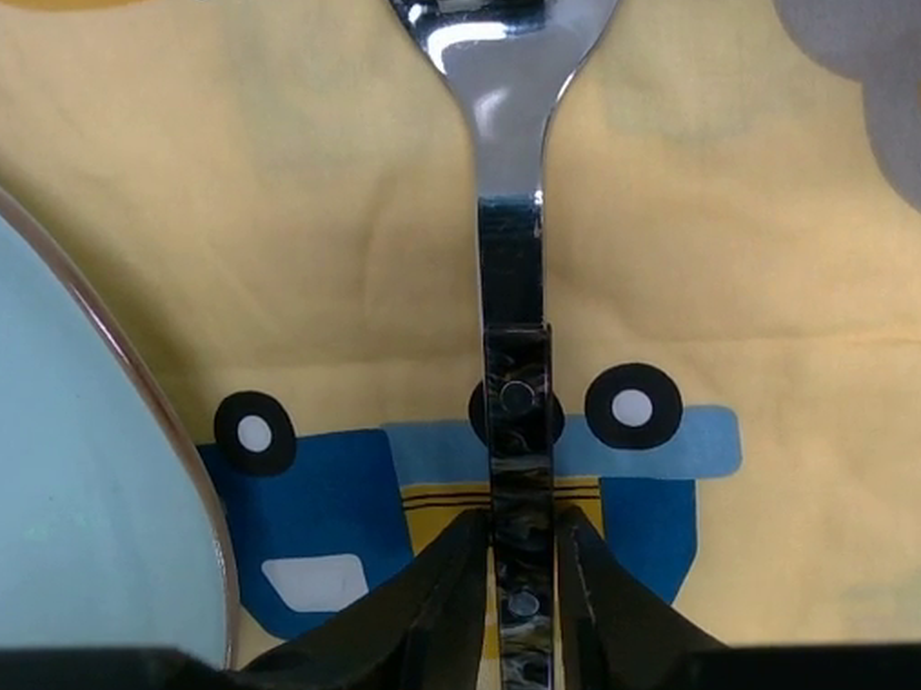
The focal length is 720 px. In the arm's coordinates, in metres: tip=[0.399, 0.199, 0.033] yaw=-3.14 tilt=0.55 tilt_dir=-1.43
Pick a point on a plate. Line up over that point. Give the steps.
Plate: pixel (93, 522)
Where the gripper would land: (521, 524)
Gap right in the picture ≈ -0.087 m
Gap up in the picture ≈ 0.003 m
Picture right, in the arm's axes = (cos(yaw), sin(yaw)) = (cos(-3.14), sin(-3.14)) = (-1.000, -0.002)
Picture up, in the arm's axes = (-sin(yaw), cos(yaw)) = (0.002, -1.000)
Move = gap right · picture right + gap up · picture up = -0.087 · (-1.000, -0.002) + 0.003 · (0.002, -1.000) = (0.087, -0.003) m
Target = tip + move = (0.399, 0.199) + (0.087, -0.003) = (0.486, 0.196) m
Length of the move = √(0.087² + (-0.003)²) = 0.087 m
Lined up to begin with (within 0.02 m)? 0.087 ≥ 0.02, so no
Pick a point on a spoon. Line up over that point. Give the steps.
Spoon: pixel (509, 49)
Where the gripper would land: (521, 524)
Gap right in the picture ≈ 0.001 m
Gap up in the picture ≈ 0.087 m
Picture right, in the arm's axes = (cos(yaw), sin(yaw)) = (cos(-3.14), sin(-3.14)) = (-1.000, -0.002)
Picture up, in the arm's axes = (-sin(yaw), cos(yaw)) = (0.002, -1.000)
Move = gap right · picture right + gap up · picture up = 0.001 · (-1.000, -0.002) + 0.087 · (0.002, -1.000) = (-0.001, -0.087) m
Target = tip + move = (0.399, 0.199) + (-0.001, -0.087) = (0.398, 0.112) m
Length of the move = √((-0.001)² + (-0.087)²) = 0.087 m
Lined up to begin with (within 0.02 m)? 0.087 ≥ 0.02, so no
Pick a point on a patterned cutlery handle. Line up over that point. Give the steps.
Patterned cutlery handle: pixel (516, 353)
Where the gripper would land: (521, 524)
Gap right in the picture ≈ 0.001 m
Gap up in the picture ≈ 0.038 m
Picture right, in the arm's axes = (cos(yaw), sin(yaw)) = (cos(-3.14), sin(-3.14)) = (-1.000, -0.002)
Picture up, in the arm's axes = (-sin(yaw), cos(yaw)) = (0.002, -1.000)
Move = gap right · picture right + gap up · picture up = 0.001 · (-1.000, -0.002) + 0.038 · (0.002, -1.000) = (-0.001, -0.038) m
Target = tip + move = (0.399, 0.199) + (-0.001, -0.038) = (0.398, 0.161) m
Length of the move = √((-0.001)² + (-0.038)²) = 0.038 m
Lined up to begin with (within 0.02 m)? 0.038 ≥ 0.02, so no
